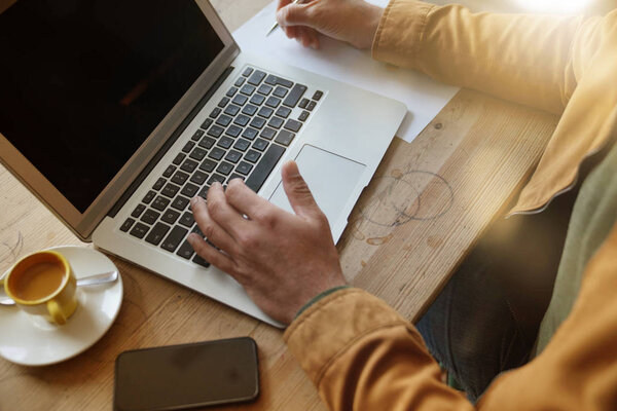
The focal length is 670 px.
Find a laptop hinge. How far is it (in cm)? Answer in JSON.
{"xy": [169, 144], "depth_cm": 79.3}
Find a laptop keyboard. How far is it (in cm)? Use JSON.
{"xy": [223, 155], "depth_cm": 78.0}
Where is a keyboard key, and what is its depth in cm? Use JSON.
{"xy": [264, 166], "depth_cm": 76.9}
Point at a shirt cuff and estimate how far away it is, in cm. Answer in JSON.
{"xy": [336, 328], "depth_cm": 62.7}
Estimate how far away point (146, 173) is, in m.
0.770
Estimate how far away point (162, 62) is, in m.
0.782
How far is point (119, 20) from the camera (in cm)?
72.7
